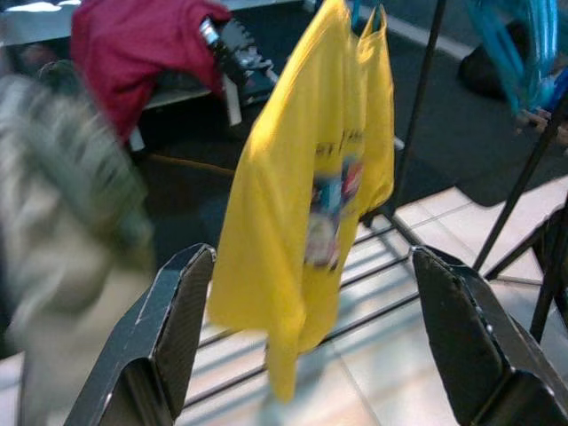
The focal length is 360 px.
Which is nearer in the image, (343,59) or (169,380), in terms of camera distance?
(169,380)

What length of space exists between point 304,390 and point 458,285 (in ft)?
2.539

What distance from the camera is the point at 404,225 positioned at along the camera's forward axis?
999 millimetres

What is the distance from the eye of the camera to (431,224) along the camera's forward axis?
3.348 ft

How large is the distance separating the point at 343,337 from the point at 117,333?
82.7 cm

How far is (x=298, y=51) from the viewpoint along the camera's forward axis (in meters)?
0.270

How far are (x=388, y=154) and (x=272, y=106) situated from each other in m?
0.312

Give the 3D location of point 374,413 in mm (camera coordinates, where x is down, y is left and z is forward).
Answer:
(409, -185, 726)

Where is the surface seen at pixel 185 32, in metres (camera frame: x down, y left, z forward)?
(-0.555, 0.302, 1.090)

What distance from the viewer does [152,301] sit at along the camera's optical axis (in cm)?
8.0

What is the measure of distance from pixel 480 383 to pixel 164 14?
4.380ft

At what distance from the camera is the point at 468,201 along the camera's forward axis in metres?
1.107

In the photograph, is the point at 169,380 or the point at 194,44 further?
the point at 194,44

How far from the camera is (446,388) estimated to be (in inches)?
3.44

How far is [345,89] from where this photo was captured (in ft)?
1.066

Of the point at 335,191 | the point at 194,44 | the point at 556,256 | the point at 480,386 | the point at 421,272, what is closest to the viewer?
the point at 480,386

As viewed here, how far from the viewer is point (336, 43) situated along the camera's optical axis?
0.930 feet

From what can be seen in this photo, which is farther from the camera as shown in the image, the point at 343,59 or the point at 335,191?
the point at 335,191

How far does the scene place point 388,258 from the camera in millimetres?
974

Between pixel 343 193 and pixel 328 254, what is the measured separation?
0.093 metres

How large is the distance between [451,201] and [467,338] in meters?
1.128

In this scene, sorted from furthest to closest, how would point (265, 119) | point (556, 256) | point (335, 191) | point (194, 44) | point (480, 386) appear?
point (194, 44)
point (556, 256)
point (335, 191)
point (265, 119)
point (480, 386)

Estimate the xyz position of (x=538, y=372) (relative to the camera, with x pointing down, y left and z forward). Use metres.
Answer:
(0.028, -0.045, 0.063)
